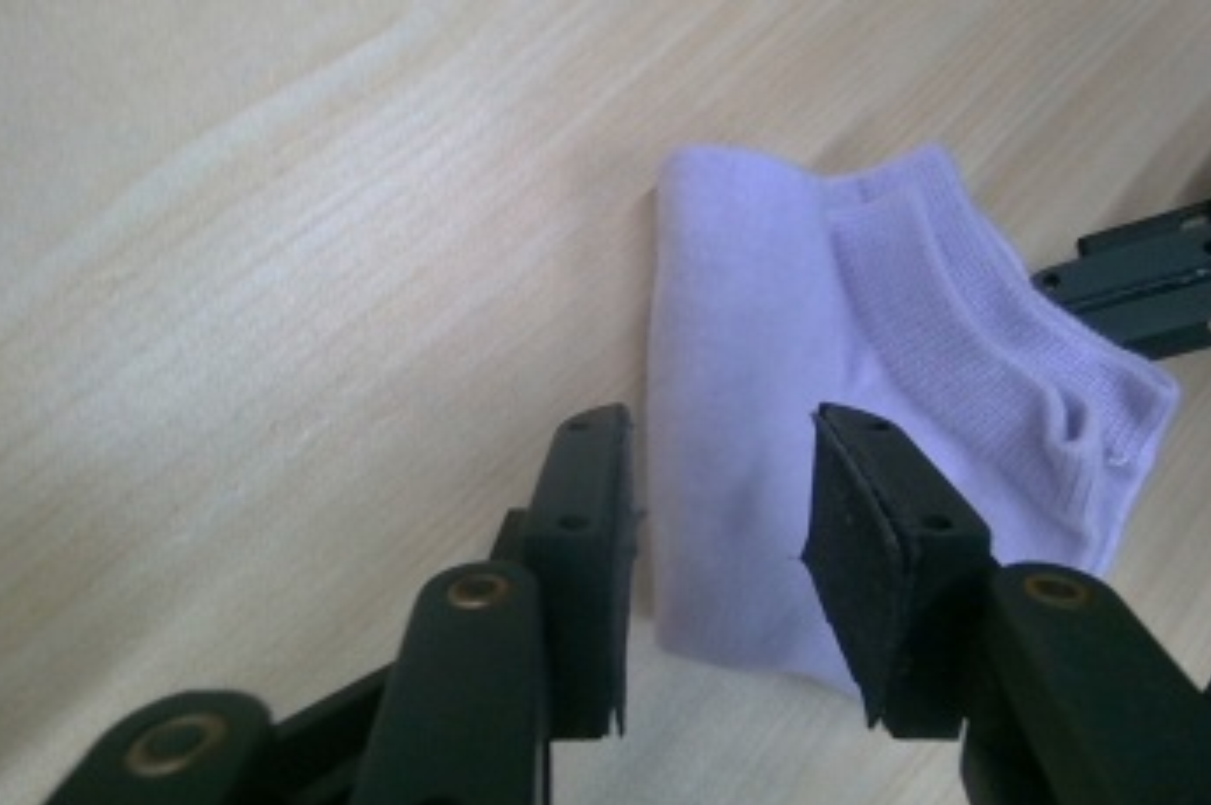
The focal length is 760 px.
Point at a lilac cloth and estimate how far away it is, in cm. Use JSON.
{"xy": [845, 295], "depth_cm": 14.3}
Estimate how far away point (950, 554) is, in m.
0.07
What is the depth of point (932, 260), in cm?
13.6
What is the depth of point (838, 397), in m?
0.13
